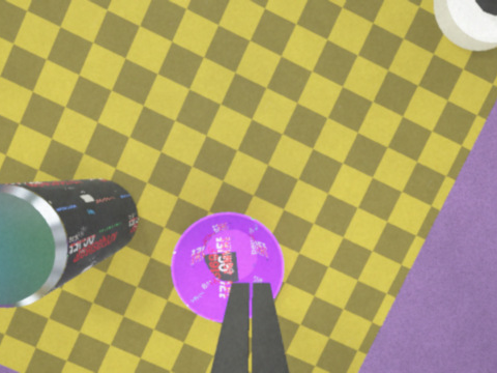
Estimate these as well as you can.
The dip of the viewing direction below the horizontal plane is 86 degrees.
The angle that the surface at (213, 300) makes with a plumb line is 30 degrees.
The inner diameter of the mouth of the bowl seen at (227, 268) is 92 mm.
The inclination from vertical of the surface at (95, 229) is 0 degrees.
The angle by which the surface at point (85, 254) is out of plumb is 0 degrees.
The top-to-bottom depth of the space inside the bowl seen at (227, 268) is 35 mm.
